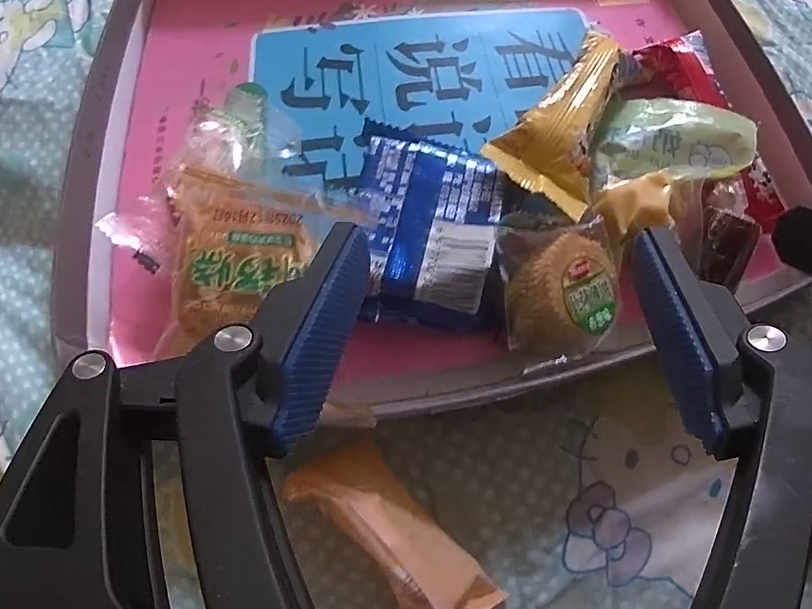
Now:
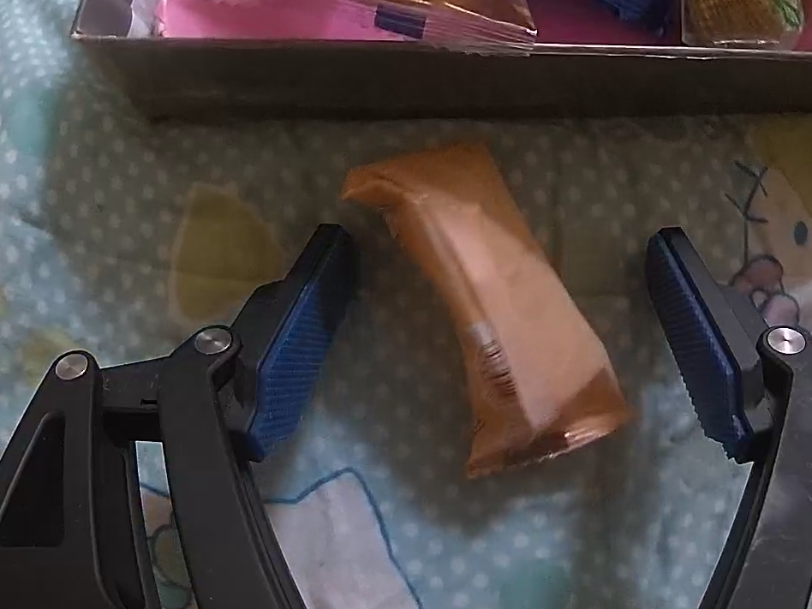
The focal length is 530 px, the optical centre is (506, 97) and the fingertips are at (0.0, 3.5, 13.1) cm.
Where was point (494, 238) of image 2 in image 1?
[393, 514]
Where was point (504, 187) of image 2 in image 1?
[388, 468]
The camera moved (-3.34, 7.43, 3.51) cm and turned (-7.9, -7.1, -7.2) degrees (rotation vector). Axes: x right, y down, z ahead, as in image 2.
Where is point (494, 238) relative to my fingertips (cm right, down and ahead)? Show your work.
In image 1: (393, 514)
Lens distortion: too large to triangulate
Depth ≈ 10.2 cm
Right of the camera = (x − centre x) × depth / focal length = (494 − 506) × 10.2 / 530 = -0.2 cm
Down from the camera = (y − centre y) × depth / focal length = (238 − 97) × 10.2 / 530 = 2.7 cm
From the fingertips = (right, down, depth) − fingertips = (-0.2, 2.7, 10.2) − (0.0, 3.5, 13.1) = (-0.2, -0.8, -2.9) cm
Would closing now pinch that exact spot? maybe
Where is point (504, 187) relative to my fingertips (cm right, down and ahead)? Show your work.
In image 1: (388, 468)
Lens distortion: too large to triangulate
Depth ≈ 11.4 cm
Right of the camera = (x − centre x) × depth / focal length = (504 − 506) × 11.4 / 530 = 0.0 cm
Down from the camera = (y − centre y) × depth / focal length = (187 − 97) × 11.4 / 530 = 1.9 cm
From the fingertips = (right, down, depth) − fingertips = (0.0, 1.9, 11.4) − (0.0, 3.5, 13.1) = (0.0, -1.6, -1.7) cm
Would closing now pinch that exact spot? no
